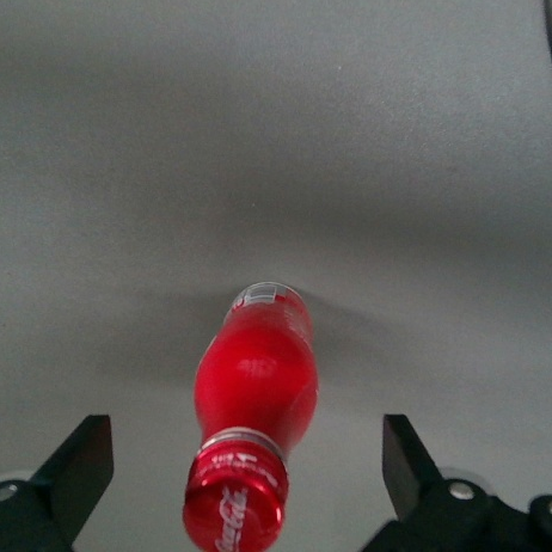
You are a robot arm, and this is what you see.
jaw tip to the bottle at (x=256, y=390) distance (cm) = 1.3
